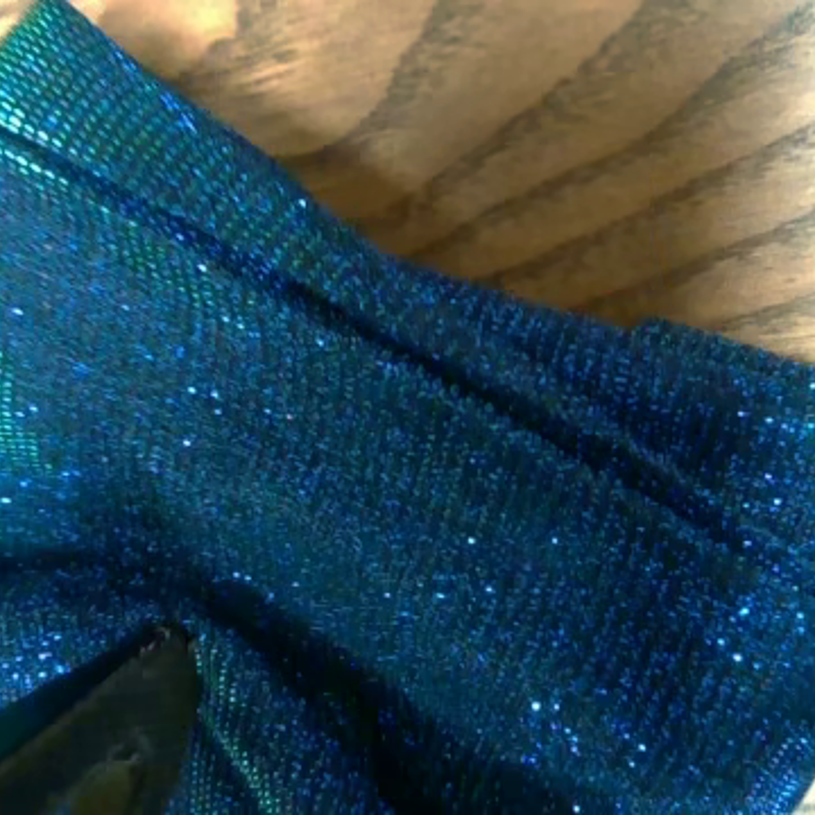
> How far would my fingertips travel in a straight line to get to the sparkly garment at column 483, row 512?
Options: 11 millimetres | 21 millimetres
21 millimetres
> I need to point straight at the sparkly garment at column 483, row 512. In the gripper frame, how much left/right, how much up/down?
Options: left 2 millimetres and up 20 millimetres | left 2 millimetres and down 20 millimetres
left 2 millimetres and up 20 millimetres
